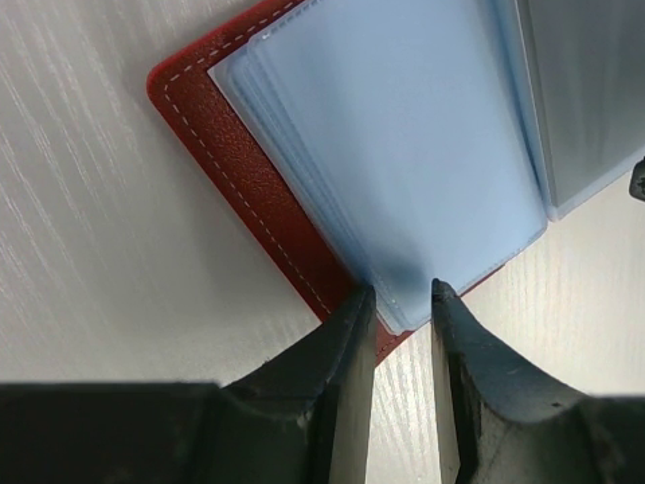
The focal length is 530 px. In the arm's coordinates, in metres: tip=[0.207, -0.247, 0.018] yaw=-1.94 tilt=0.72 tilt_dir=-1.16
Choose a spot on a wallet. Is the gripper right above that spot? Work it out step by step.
Wallet: pixel (231, 162)
Where the gripper would land: (398, 293)
Offset right in the picture ≈ -0.042 m
Offset up in the picture ≈ 0.044 m
Picture right, in the arm's axes = (cos(yaw), sin(yaw)) = (cos(-1.94), sin(-1.94)) = (-0.361, -0.933)
Picture up, in the arm's axes = (-sin(yaw), cos(yaw)) = (0.933, -0.361)
Move = offset right × picture right + offset up × picture up = -0.042 × (-0.361, -0.933) + 0.044 × (0.933, -0.361) = (0.056, 0.023) m
Target = tip + move = (0.207, -0.247) + (0.056, 0.023) = (0.263, -0.224) m
Length of the move = √(0.056² + 0.023²) = 0.061 m
Lined up (within 0.02 m)? 0.061 ≥ 0.02, so no
